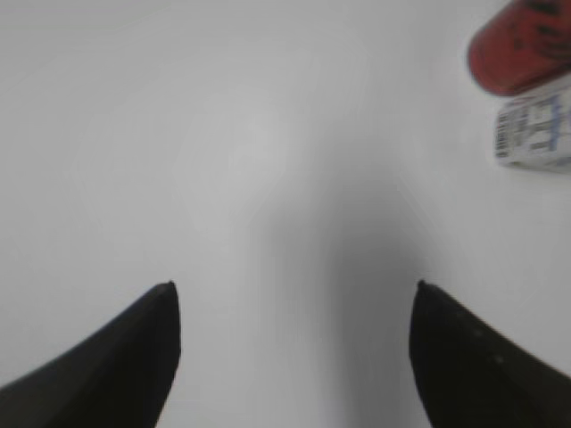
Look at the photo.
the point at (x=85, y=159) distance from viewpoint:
33.0 cm
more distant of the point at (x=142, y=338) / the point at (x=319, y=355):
The point at (x=319, y=355)
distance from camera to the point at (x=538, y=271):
32.4 cm
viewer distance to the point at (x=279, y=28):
32.7 cm
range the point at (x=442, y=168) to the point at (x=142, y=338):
27.9 cm
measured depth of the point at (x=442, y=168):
32.5 cm
